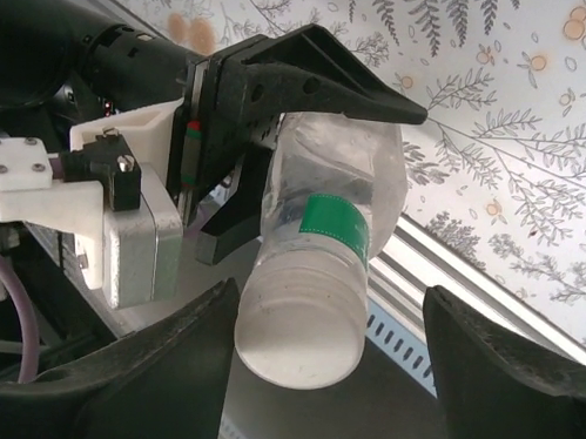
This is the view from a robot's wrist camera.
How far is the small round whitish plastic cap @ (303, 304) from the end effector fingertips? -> 0.8 inches
